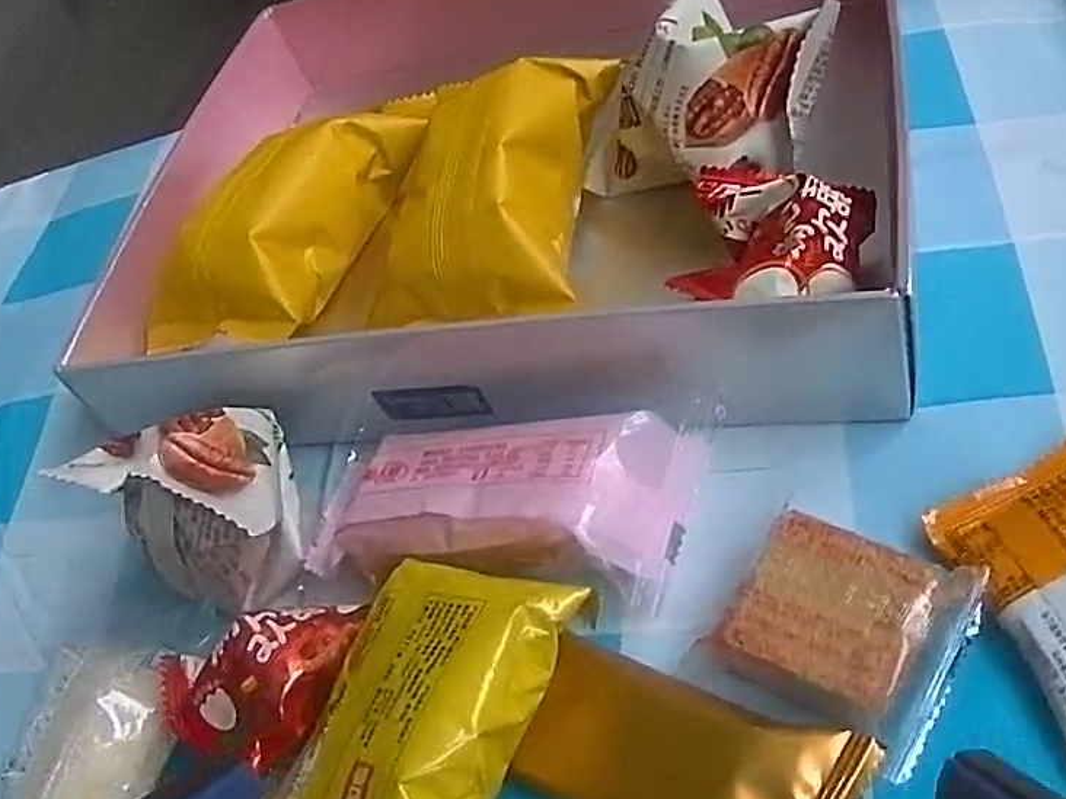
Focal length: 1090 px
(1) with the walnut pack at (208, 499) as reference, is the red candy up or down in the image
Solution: Down
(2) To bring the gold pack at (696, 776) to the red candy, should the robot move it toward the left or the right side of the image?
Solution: Left
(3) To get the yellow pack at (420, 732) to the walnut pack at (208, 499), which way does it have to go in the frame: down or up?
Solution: Up
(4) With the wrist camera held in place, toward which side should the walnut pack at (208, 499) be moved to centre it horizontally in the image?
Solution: Right
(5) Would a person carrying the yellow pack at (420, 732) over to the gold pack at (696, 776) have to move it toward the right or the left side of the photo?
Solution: Right
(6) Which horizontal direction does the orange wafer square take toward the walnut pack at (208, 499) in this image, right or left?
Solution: Left
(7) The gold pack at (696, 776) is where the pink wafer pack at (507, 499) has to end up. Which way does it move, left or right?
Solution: Right
